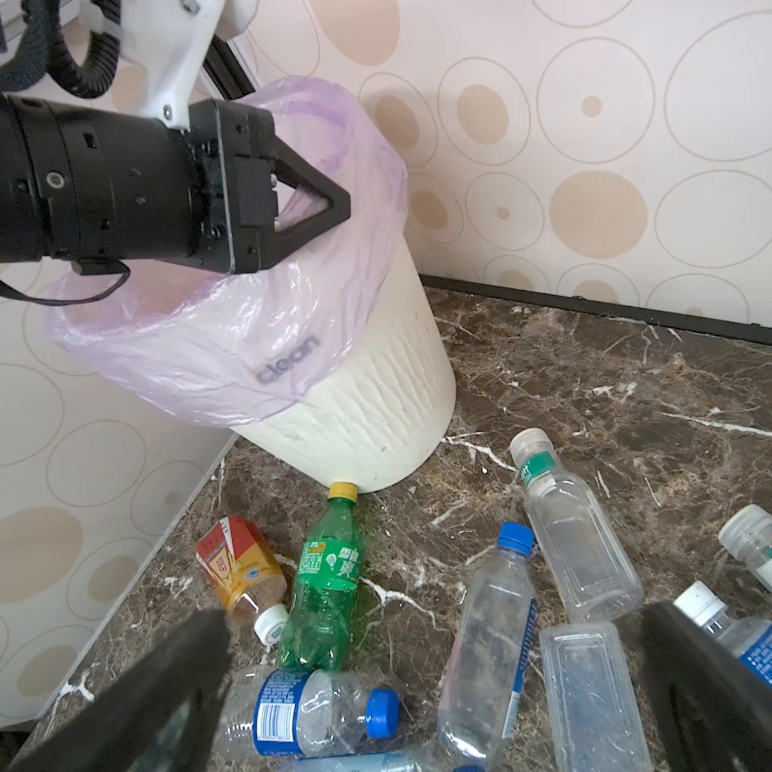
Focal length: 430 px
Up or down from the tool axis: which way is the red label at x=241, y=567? It's down.
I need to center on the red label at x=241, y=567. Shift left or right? Easy: left.
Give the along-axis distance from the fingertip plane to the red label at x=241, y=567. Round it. Approx. 25 cm.
